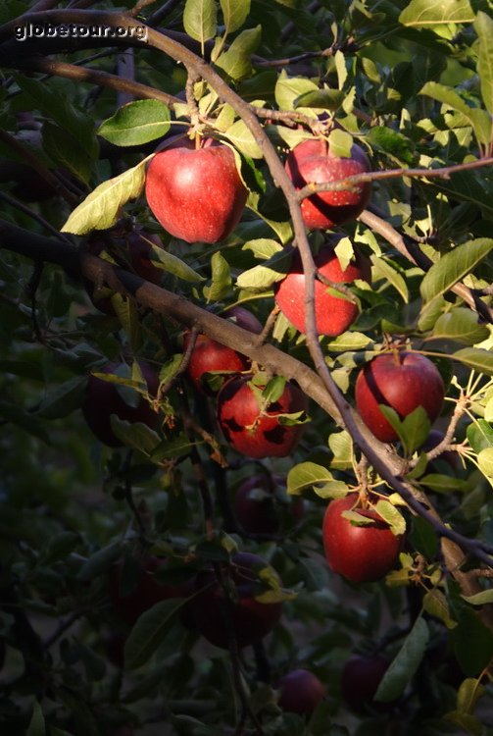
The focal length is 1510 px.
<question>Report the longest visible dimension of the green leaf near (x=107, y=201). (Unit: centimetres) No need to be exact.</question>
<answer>8 cm.</answer>
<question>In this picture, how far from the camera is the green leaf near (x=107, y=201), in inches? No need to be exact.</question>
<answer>43 in.</answer>
